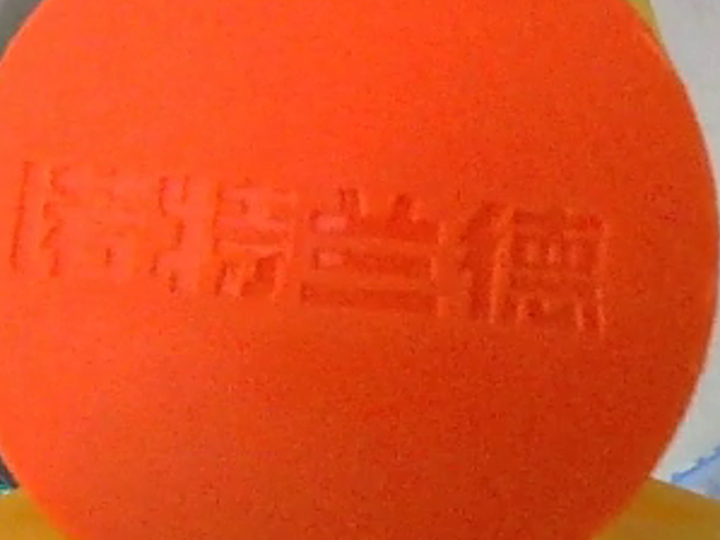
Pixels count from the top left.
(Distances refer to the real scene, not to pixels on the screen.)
How far is pixel <420, 396> away from pixel <636, 143>? 2.0 cm.
Depth-wise, pixel <54, 174> or pixel <709, 447>: which comes first? Pixel <54, 174>.
How far off is pixel <420, 396> from whoever took this picture? 5.7 cm.
If I drew a straight line from pixel <670, 396> to pixel <718, 150>, how long would it be? 34.7 cm.
Please report the distance between the lens and pixel <670, 396>. 5.8 cm.
